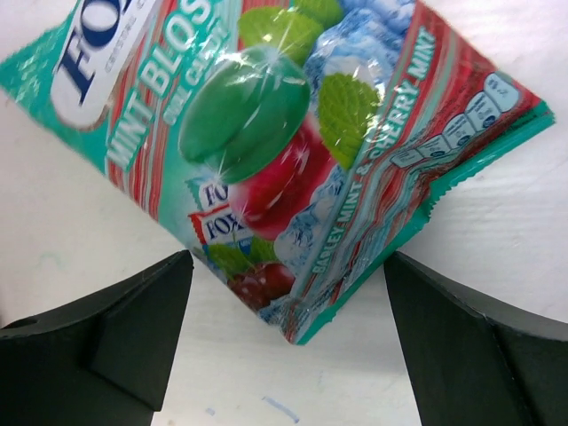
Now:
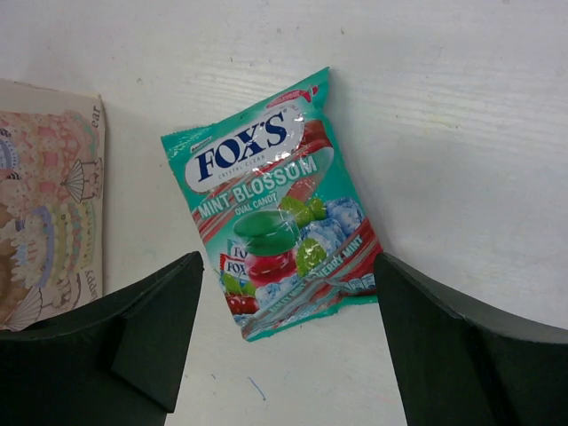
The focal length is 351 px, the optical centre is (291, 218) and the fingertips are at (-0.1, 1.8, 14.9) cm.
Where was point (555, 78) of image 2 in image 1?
out of view
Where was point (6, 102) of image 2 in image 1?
out of view
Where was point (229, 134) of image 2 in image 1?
out of view
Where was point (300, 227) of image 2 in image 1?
[302, 61]
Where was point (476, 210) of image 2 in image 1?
out of view
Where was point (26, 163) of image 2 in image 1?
out of view
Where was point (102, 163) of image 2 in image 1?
out of view
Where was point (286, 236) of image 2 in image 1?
[281, 100]
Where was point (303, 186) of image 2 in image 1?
out of view
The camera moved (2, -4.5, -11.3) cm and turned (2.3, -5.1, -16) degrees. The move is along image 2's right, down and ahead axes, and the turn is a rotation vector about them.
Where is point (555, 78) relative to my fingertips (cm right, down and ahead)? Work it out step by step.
Match in image 1: out of view, so can't triangulate
Depth by eye ≈ 18.4 cm
Right of the camera ≈ 14.1 cm
Down from the camera ≈ -7.5 cm
From the fingertips = (right, down, depth) − fingertips = (14.1, -7.5, 18.4) − (-0.1, 1.8, 14.9) = (14.2, -9.3, 3.5) cm
Between the fingers? no
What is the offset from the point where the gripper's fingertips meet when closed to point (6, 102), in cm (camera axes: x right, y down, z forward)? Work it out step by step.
Match in image 1: out of view, so can't triangulate
Depth by eye ≈ 23.2 cm
Right of the camera ≈ -19.1 cm
Down from the camera ≈ -7.8 cm
From the fingertips = (right, down, depth) − fingertips = (-19.1, -7.8, 23.2) − (-0.1, 1.8, 14.9) = (-19.0, -9.6, 8.3) cm
Between the fingers? no
